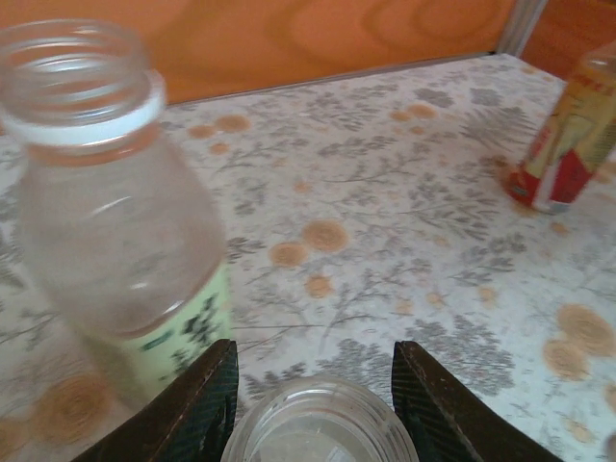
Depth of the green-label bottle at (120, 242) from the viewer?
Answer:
109 mm
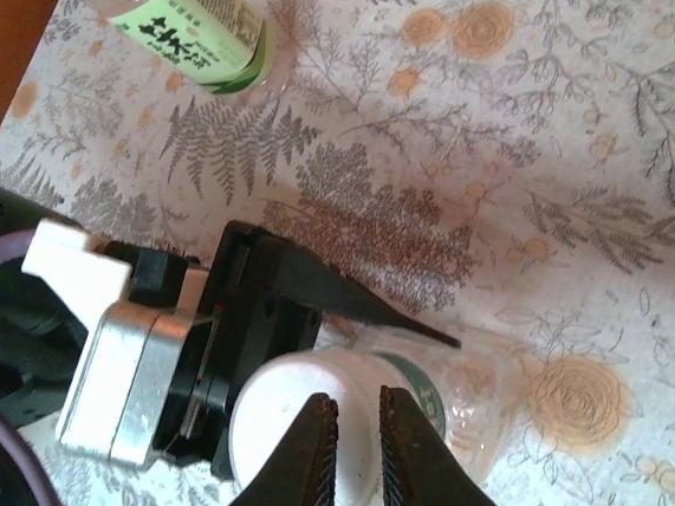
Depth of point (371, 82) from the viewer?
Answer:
311 mm
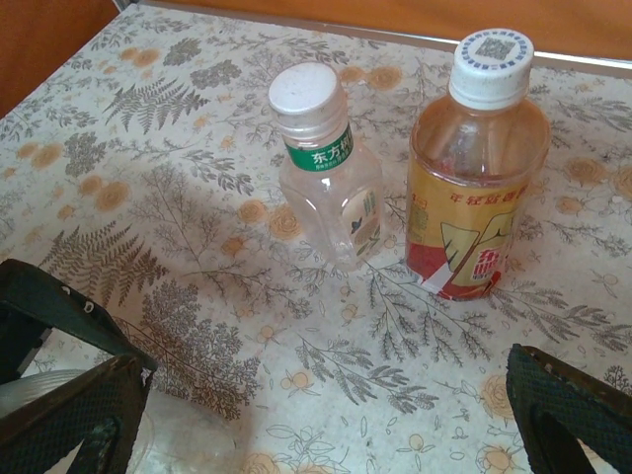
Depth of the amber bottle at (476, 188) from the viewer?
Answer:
174 mm
